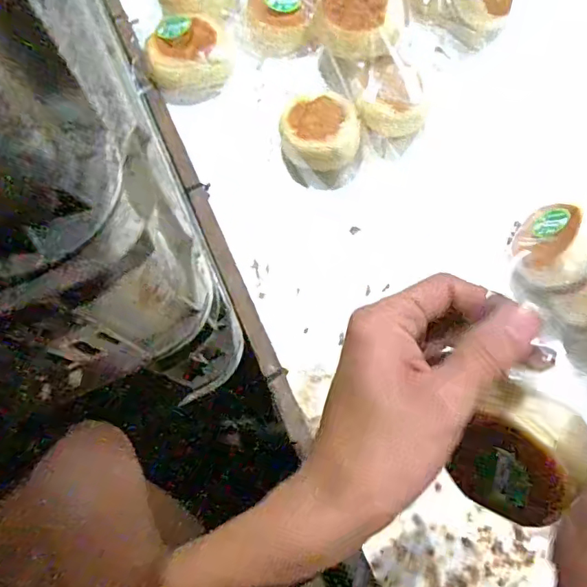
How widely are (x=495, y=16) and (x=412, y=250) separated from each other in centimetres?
30.7

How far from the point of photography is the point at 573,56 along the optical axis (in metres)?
0.577

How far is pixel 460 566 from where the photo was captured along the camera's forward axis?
1.344 feet

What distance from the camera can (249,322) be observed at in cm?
47.4

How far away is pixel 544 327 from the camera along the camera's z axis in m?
0.434

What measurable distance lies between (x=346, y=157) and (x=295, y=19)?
185 mm

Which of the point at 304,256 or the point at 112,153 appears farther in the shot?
the point at 304,256

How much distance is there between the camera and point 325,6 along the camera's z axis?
21.16 inches

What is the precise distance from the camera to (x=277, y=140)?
0.549 metres

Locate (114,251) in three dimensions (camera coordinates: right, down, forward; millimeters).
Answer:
(-73, -17, 213)

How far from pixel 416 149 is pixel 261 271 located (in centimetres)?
21.0

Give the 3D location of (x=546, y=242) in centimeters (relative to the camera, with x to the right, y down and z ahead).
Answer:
(22.9, -4.6, 43.3)

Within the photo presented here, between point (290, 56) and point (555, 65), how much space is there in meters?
0.315

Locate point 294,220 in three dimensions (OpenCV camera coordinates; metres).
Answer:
(0.002, -0.075, 0.520)

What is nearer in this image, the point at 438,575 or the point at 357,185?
the point at 438,575

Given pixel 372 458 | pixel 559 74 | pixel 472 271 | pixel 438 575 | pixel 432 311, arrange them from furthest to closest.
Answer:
pixel 559 74 → pixel 472 271 → pixel 438 575 → pixel 432 311 → pixel 372 458

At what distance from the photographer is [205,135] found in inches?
21.65

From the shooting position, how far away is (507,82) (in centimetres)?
56.2

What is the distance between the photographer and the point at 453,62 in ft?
1.835

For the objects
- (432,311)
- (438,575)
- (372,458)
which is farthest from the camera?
(438,575)

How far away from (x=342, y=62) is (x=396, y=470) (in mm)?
452

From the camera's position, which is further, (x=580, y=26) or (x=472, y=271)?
(x=580, y=26)

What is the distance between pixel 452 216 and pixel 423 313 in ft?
1.059
